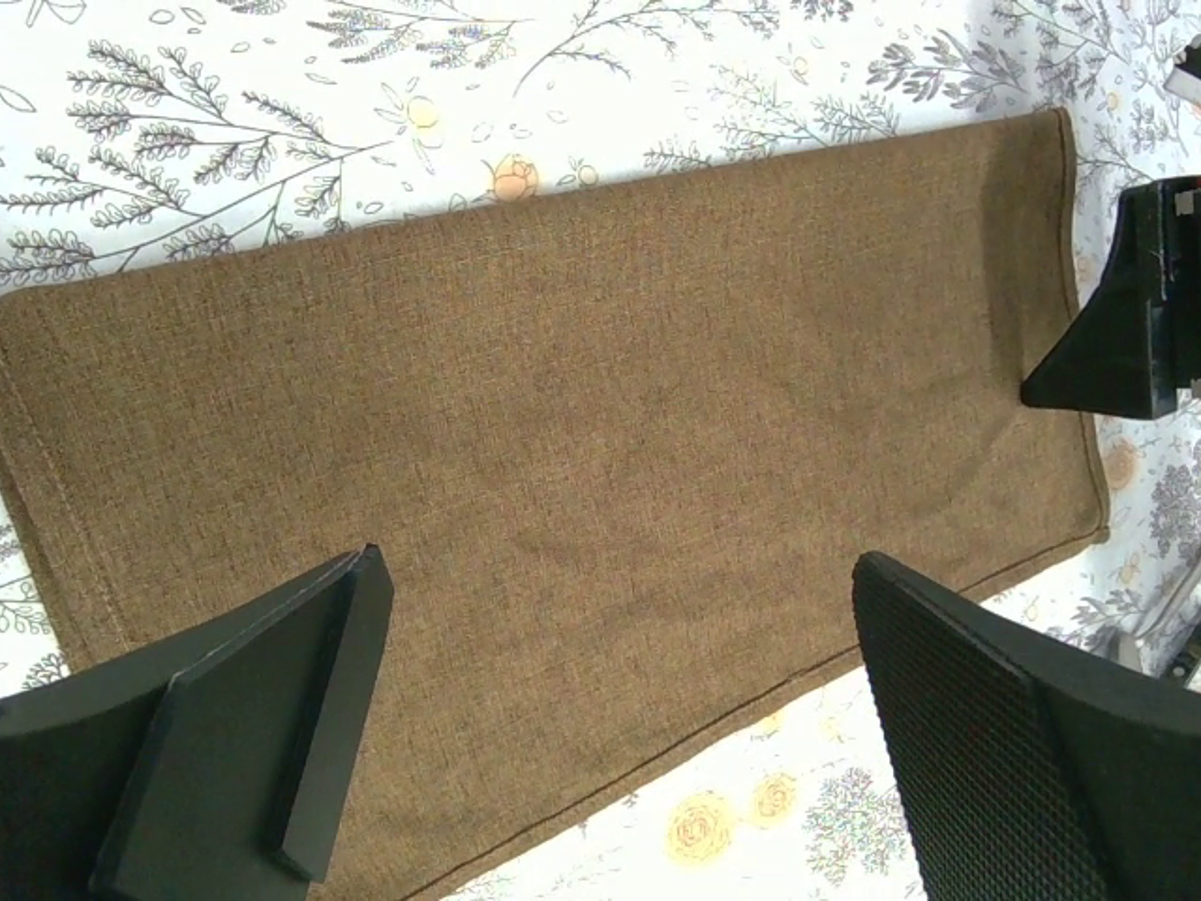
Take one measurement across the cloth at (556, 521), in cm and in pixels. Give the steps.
Physical size ≈ 23.4 cm
Endpoints: (500, 206), (607, 801)
Apparent size = sqrt((607 - 500)^2 + (801 - 206)^2) = 605 px
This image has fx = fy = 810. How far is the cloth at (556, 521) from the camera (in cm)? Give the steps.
Distance from the camera = focal length * physical size / apparent size = 810 * 23.4 / 605 = 31.3 cm
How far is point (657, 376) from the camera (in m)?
0.323
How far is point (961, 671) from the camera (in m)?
0.099
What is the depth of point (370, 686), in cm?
13.9
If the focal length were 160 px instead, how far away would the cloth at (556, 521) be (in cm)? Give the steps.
Distance from the camera = focal length * physical size / apparent size = 160 * 23.4 / 605 = 6.2 cm
